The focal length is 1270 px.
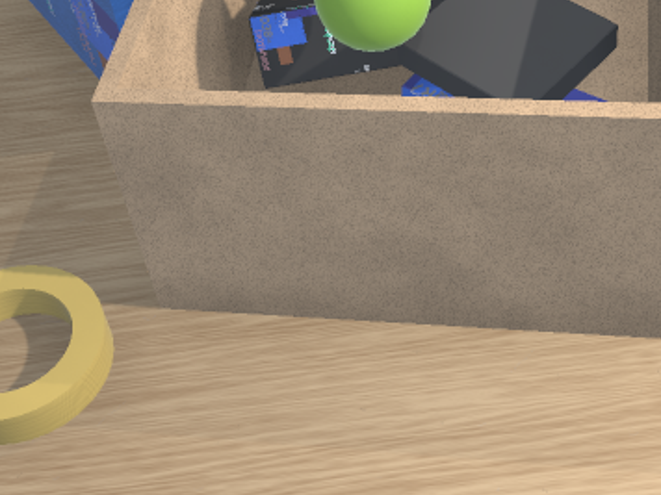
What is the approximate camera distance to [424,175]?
65.1 centimetres

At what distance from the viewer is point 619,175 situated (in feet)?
2.06

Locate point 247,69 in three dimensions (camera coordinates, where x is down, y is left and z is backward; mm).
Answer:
(-127, 59, -905)

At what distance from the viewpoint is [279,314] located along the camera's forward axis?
2.497 ft

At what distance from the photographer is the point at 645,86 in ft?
2.80

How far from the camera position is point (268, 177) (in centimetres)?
67.1

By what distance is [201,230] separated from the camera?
0.71 meters

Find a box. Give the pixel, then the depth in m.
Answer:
[507, 39], 0.741 m

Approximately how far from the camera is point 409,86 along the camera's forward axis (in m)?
0.84

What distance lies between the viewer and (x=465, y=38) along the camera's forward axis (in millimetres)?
746
